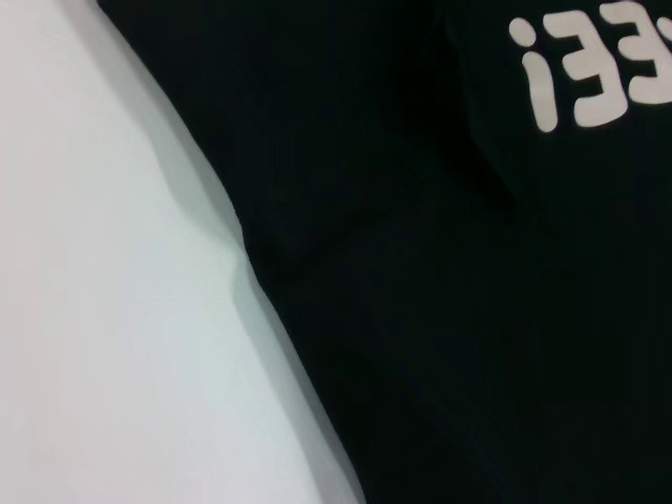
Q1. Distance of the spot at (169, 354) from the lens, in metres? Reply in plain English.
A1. Seen from the camera, the spot at (169, 354) lies at a depth of 0.200 metres.

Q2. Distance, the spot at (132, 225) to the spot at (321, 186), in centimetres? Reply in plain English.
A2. The actual distance between the spot at (132, 225) and the spot at (321, 186) is close to 6.5 centimetres.

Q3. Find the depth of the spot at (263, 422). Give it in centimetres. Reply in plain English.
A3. The distance from the camera to the spot at (263, 422) is 20.5 centimetres.

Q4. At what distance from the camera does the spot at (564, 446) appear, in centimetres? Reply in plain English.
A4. The z-distance from the camera to the spot at (564, 446) is 23.4 centimetres.

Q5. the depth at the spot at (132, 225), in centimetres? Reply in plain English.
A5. The z-distance from the camera to the spot at (132, 225) is 20.6 centimetres.

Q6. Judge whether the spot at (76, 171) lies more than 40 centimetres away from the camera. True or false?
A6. False.

